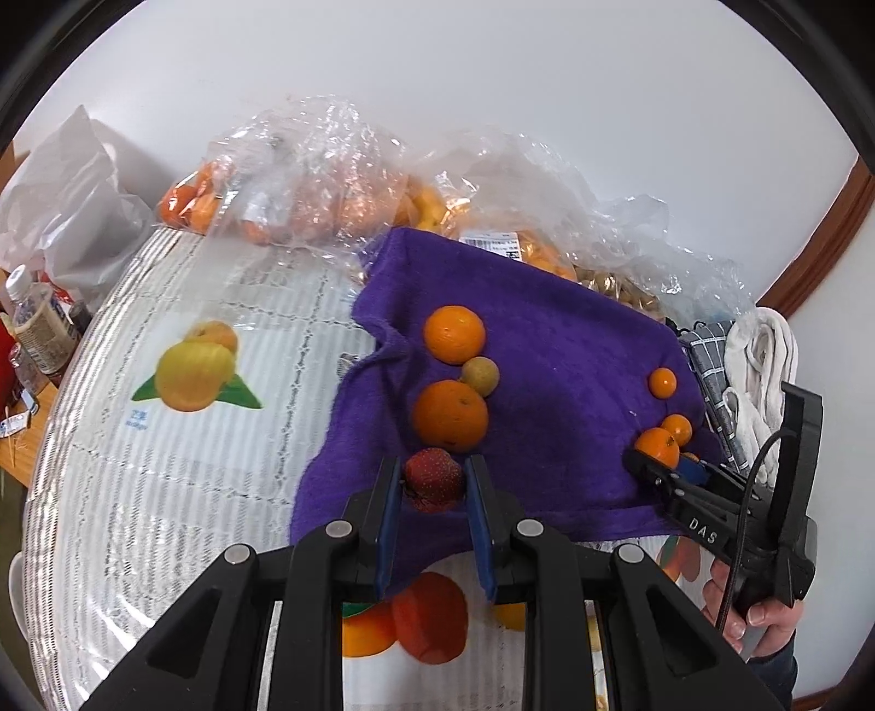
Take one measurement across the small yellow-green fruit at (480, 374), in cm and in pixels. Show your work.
True size ≈ 2.5 cm
Edge pixels: (464, 363), (496, 386)
Apparent size = √((496 - 464)² + (386 - 363)²) = 39 px
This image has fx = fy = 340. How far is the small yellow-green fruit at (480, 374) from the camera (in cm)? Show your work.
Distance from the camera = focal length × true size / apparent size = 340 × 2.5 / 39 = 21.8 cm
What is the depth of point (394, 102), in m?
0.247
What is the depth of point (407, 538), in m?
0.131
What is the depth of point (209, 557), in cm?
12.1
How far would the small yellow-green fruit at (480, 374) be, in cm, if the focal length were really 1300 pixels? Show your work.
Distance from the camera = focal length × true size / apparent size = 1300 × 2.5 / 39 = 83.3 cm
